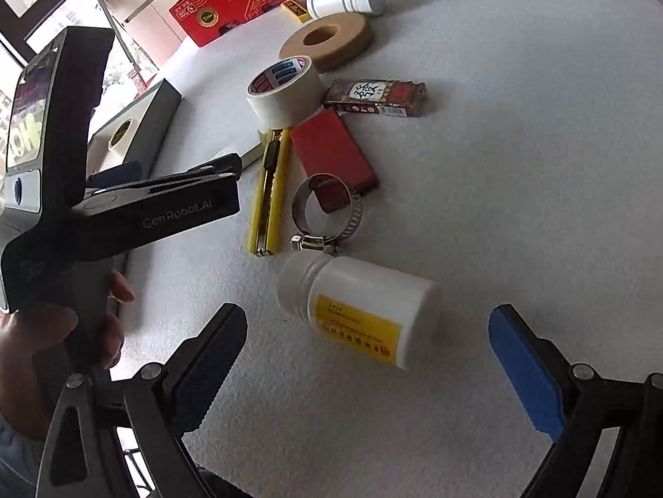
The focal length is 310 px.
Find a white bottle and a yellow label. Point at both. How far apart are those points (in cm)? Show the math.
White bottle: pixel (382, 311), depth ~ 9.9 cm
Yellow label: pixel (373, 334), depth ~ 9.8 cm
Offset in the image plane ~ 0.9 cm
Depth offset = 9.9 - 9.8 = 0.1 cm
Distance = sqrt(offset in the image plane**2 + depth offset**2) = sqrt(0.9**2 + 0.1**2) = 0.9 cm
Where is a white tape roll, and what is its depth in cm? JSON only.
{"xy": [284, 95], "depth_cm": 17.6}
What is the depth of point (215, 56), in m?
0.326
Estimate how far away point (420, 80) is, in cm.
18.8
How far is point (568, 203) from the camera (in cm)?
12.7
